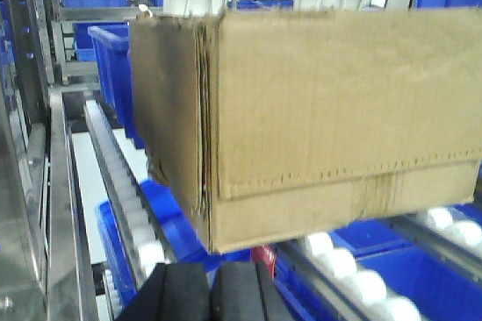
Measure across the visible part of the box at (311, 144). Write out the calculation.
Physical size ≈ 19.2 cm
Edges: (311, 12), (311, 232)
Size in the image = 232 - 12 = 220 px
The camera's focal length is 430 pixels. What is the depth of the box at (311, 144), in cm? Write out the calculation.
Distance = focal length · physical size / size in the image = 430 · 19.2 / 220 = 37.5 cm
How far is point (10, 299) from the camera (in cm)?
28.0
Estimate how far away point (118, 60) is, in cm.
72.6
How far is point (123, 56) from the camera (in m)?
0.720
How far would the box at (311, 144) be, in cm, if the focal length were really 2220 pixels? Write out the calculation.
Distance = focal length · physical size / size in the image = 2220 · 19.2 / 220 = 193.7 cm
